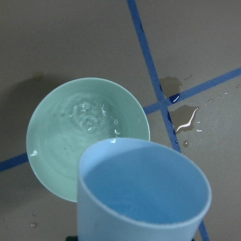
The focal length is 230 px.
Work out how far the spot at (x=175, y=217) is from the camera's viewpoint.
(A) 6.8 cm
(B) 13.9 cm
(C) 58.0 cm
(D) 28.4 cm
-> B
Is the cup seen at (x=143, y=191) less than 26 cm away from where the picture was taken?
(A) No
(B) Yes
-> B
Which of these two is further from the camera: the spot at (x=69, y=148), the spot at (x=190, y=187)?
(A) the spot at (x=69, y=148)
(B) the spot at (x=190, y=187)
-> A
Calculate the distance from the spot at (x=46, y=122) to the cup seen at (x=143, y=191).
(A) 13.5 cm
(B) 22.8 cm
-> A
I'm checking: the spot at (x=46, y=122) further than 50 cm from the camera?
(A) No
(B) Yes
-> A
